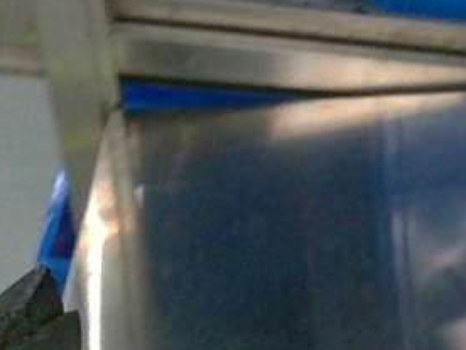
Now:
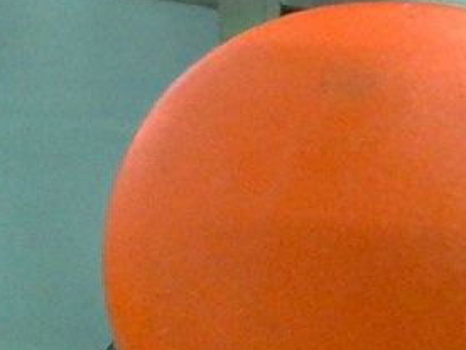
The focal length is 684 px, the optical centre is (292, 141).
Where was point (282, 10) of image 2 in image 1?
[118, 78]
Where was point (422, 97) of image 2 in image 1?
moved
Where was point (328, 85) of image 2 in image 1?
moved
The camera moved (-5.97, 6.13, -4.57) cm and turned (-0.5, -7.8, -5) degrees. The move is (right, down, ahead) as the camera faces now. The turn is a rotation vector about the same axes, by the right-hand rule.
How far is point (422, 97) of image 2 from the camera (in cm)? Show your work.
In image 1: it moved, so can't triangulate
Depth by eye ≈ 7.3 cm
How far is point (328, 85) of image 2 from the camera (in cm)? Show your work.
In image 1: it moved, so can't triangulate
Depth by eye ≈ 7.5 cm
